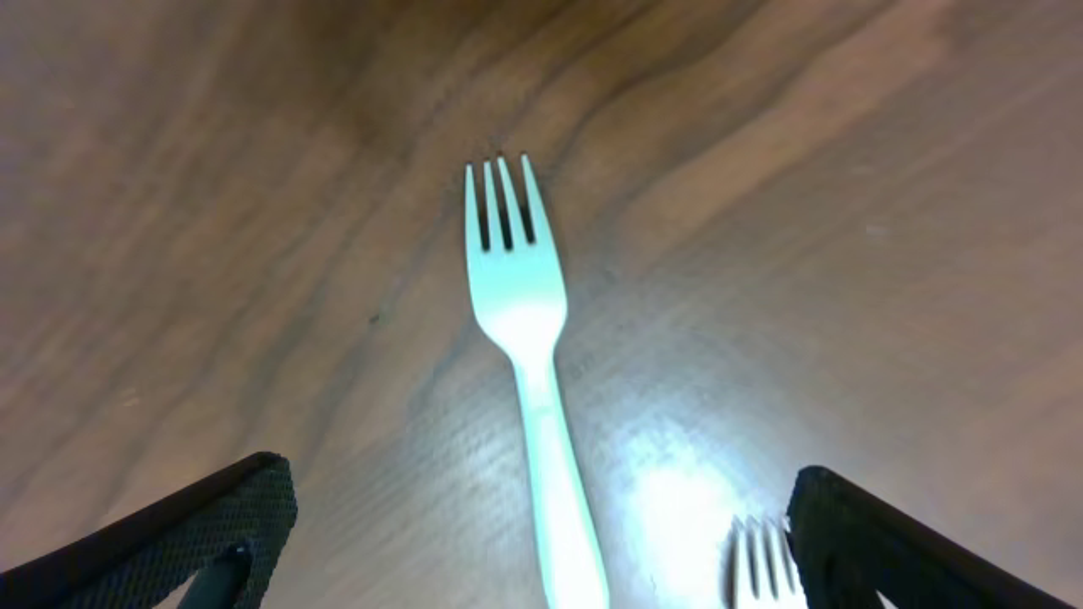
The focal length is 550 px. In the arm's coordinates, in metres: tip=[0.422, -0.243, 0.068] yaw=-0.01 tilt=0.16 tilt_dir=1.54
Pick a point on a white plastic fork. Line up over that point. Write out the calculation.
White plastic fork: at (516, 281)
Spot straight below the gripper: (536, 357)
Gap right in the picture ≈ -0.006 m
Gap up in the picture ≈ 0.024 m
Picture right, in the arm's axes = (cos(yaw), sin(yaw)) = (cos(-0.01), sin(-0.01)) = (1.000, -0.010)
Picture up, in the arm's axes = (-sin(yaw), cos(yaw)) = (0.010, 1.000)
Move = gap right × picture right + gap up × picture up = -0.006 × (1.000, -0.010) + 0.024 × (0.010, 1.000) = (-0.006, 0.024) m
New position = tip + move = (0.422, -0.243) + (-0.006, 0.024) = (0.416, -0.219) m
Distance to move = √((-0.006)² + 0.024²) = 0.025 m
Lined up before the move (within 0.02 m)? 0.025 ≥ 0.02, so no
